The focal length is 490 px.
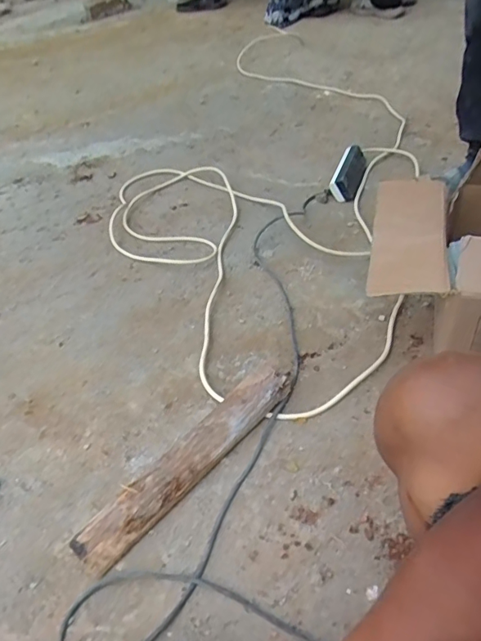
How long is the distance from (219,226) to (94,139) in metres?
0.853

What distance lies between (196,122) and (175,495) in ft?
4.824

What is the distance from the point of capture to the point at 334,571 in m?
0.628

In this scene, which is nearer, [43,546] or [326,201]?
[43,546]

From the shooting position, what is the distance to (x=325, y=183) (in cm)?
136.2

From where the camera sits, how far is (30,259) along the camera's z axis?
125.3 cm

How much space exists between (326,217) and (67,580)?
913 millimetres

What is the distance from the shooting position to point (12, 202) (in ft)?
4.913

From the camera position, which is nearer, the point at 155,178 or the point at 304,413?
the point at 304,413

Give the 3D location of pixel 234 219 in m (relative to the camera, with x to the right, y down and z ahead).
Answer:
(-0.016, -0.258, 1.261)

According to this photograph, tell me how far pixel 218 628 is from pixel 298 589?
0.107m

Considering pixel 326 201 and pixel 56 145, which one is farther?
pixel 56 145

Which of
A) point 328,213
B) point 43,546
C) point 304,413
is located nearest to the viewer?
point 43,546

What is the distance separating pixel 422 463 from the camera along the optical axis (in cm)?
36.1

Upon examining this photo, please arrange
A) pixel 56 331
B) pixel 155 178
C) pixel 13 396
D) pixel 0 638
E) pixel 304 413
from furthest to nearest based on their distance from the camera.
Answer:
pixel 155 178, pixel 56 331, pixel 13 396, pixel 304 413, pixel 0 638

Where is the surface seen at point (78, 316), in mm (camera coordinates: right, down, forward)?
(-349, -8, 1059)

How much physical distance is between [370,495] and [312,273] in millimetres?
505

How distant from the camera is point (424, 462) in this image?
1.178 ft

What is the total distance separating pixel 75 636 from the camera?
1.981ft

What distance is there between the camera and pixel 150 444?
0.796m

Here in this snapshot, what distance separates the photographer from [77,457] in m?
0.795

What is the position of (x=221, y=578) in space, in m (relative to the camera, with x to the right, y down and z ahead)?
(-0.025, 0.334, 0.637)

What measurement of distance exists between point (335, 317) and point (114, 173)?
96.8cm
